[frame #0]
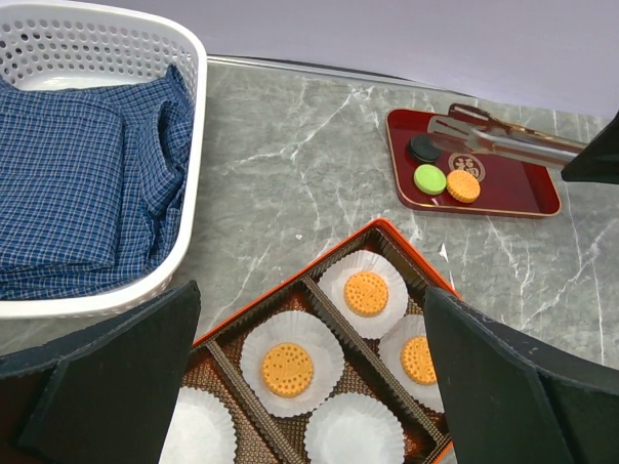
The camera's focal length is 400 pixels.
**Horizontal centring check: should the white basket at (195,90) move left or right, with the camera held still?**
right

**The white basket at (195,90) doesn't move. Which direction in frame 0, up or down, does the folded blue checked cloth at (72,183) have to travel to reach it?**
up

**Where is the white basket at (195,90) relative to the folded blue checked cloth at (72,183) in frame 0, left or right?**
right

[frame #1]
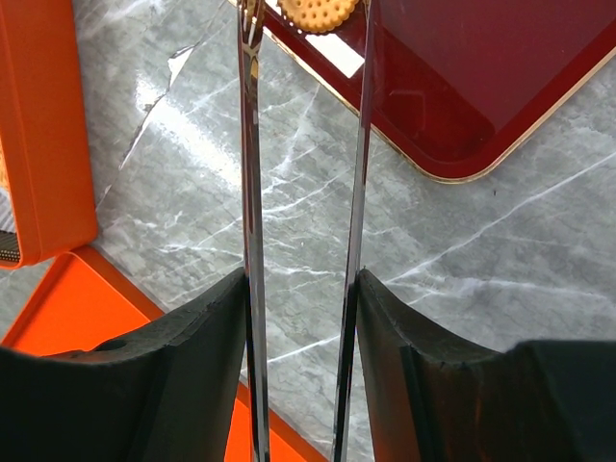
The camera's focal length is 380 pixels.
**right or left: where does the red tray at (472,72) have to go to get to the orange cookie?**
left

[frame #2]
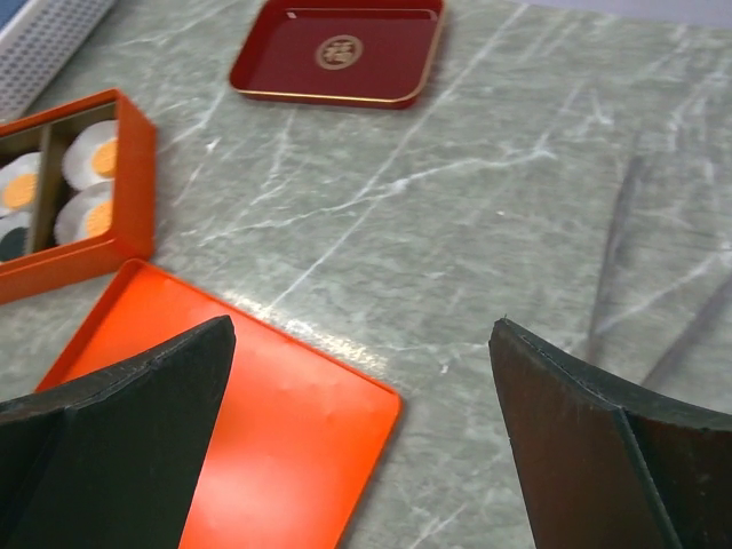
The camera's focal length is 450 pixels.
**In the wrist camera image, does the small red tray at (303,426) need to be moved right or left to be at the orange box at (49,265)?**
left

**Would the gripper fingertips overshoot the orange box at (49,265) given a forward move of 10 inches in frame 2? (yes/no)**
yes

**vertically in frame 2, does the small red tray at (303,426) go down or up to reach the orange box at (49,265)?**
up

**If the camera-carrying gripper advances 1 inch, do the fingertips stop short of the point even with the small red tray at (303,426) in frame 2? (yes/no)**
yes

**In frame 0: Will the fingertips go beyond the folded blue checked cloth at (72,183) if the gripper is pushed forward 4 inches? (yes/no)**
no

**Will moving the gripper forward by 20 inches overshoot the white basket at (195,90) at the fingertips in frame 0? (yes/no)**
yes

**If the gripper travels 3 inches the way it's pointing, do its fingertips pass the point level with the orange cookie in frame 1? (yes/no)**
no

